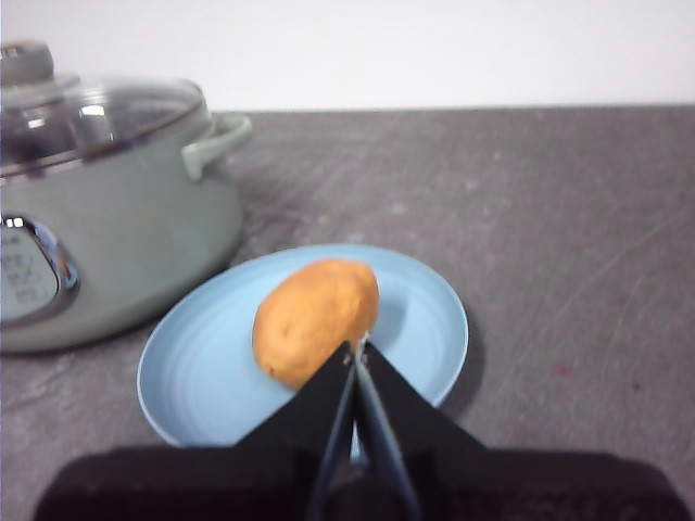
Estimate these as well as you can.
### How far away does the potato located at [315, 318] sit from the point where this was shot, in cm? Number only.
27.2

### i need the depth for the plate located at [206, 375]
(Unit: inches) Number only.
12.2

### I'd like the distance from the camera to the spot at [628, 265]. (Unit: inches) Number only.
14.3

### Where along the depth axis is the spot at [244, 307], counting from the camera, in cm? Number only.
36.2

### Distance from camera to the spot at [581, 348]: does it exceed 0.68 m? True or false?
false

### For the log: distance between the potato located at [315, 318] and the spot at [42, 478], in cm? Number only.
16.9

